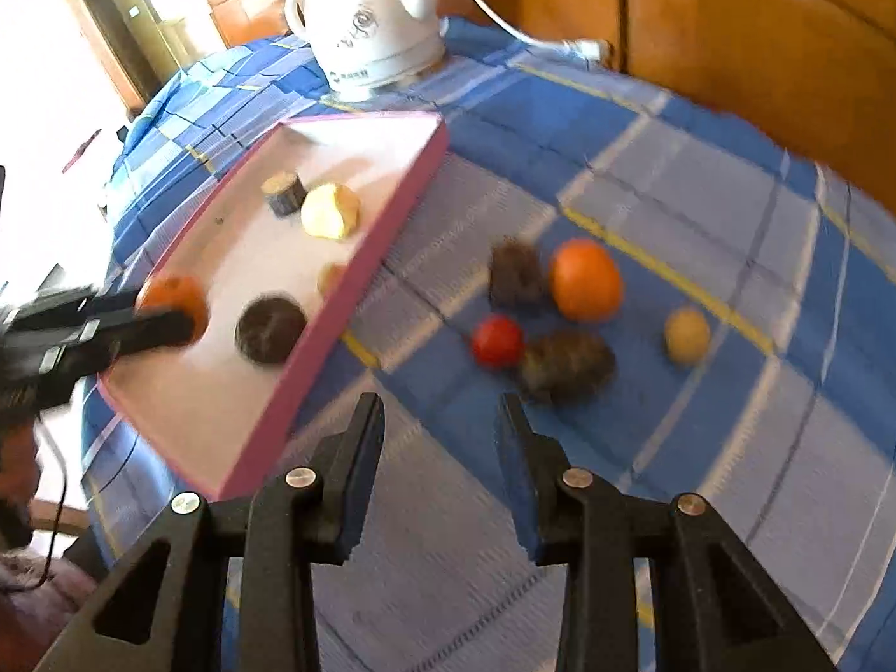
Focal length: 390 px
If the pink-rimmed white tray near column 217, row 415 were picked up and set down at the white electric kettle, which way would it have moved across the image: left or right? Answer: Right
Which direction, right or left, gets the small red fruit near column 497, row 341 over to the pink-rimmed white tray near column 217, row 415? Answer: Left
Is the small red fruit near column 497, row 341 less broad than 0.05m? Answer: Yes
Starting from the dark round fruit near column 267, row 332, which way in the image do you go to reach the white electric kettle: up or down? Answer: Up
